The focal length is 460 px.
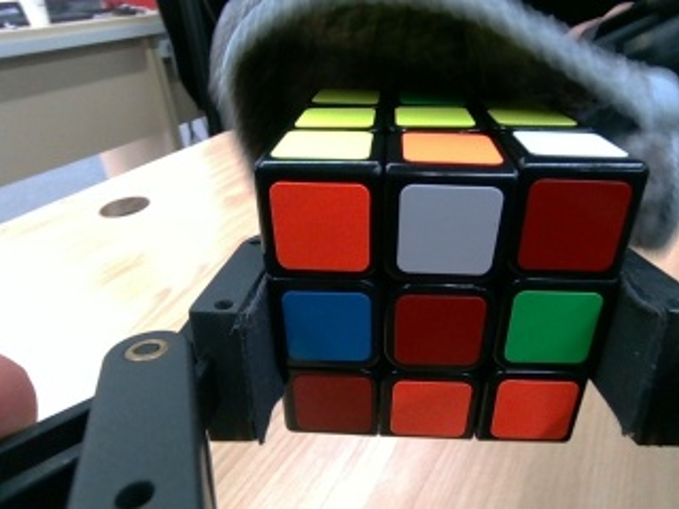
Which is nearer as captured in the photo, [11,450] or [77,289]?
[11,450]

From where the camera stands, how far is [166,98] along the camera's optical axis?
1.752 metres

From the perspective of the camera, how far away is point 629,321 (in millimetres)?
75

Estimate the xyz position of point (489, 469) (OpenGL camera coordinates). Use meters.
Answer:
(0.070, -0.101, -0.209)

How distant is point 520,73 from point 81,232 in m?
0.441

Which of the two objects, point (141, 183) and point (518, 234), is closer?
point (518, 234)

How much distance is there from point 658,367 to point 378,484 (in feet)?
0.553

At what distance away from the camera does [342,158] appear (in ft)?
0.246

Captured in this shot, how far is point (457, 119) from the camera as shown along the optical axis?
93 mm

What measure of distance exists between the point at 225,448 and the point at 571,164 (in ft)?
0.721

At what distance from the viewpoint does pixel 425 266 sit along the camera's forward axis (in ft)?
0.262

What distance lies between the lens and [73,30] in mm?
1439

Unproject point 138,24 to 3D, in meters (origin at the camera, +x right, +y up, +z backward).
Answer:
(-0.663, 0.766, -1.585)

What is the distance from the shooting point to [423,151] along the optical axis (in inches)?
3.07

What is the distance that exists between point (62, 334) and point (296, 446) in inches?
7.60

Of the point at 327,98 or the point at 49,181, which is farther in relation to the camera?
the point at 49,181

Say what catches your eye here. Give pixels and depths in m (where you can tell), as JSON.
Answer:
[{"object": "small dark round disc", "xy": [124, 204], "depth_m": 0.500}, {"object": "cloth", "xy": [429, 54]}]

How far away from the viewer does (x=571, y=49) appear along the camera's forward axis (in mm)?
94
